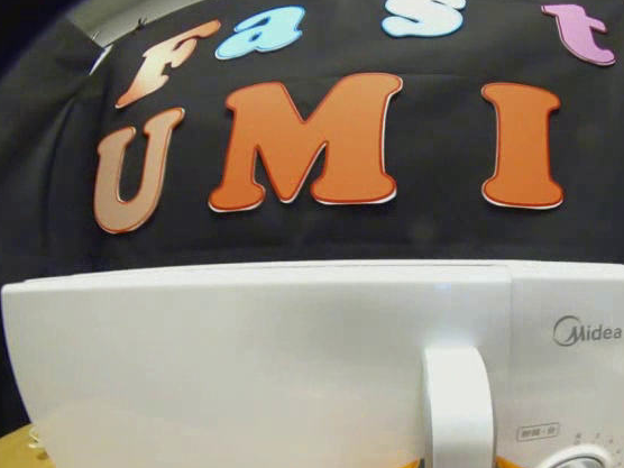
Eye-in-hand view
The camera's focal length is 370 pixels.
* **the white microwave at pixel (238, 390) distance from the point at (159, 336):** 0.045 m.
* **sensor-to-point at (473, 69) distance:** 0.664 m.
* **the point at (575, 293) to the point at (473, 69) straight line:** 0.744 m.
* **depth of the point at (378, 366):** 0.121 m.
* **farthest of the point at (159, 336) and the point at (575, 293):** The point at (159, 336).
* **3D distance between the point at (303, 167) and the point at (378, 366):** 0.615 m.
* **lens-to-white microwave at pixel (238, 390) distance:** 0.131 m.
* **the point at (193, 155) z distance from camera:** 0.767 m.
